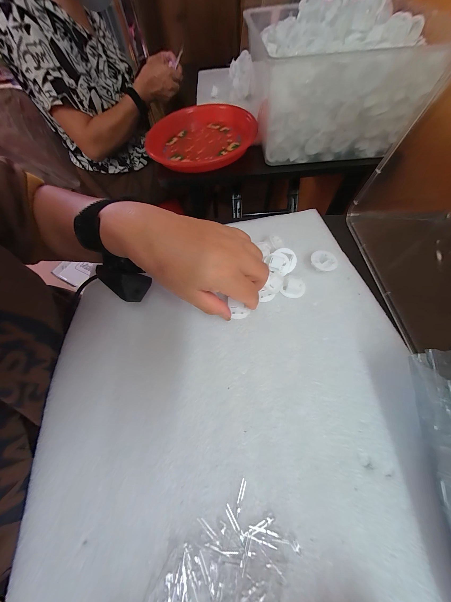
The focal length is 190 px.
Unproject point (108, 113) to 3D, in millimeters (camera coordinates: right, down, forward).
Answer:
(-321, -514, 533)

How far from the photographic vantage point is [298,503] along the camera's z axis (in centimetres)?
15.5

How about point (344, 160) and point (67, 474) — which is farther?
point (344, 160)

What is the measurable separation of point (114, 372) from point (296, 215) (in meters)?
0.335

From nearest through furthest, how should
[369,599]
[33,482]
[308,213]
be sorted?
[369,599] < [33,482] < [308,213]

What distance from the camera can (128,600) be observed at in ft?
0.445

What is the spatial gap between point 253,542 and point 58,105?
812 millimetres

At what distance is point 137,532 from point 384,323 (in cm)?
30.3

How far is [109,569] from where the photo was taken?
143 mm

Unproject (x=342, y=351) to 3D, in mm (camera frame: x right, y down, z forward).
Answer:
(127, 55, 209)

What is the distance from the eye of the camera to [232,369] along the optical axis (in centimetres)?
20.6

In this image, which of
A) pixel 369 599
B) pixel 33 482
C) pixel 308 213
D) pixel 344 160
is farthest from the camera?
pixel 344 160

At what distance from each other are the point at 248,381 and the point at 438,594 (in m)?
0.179

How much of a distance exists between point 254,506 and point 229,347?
0.130m

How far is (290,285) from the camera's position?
0.776ft

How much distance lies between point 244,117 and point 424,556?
26.05 inches

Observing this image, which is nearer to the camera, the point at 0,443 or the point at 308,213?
the point at 0,443

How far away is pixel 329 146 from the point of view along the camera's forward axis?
36.0 cm

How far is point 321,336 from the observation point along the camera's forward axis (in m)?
0.219

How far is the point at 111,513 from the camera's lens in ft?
0.514

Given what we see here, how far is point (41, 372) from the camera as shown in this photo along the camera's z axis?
0.189 metres

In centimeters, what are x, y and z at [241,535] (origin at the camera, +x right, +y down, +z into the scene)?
(1.2, 17.7, 14.6)

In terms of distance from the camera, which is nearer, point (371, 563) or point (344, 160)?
point (371, 563)
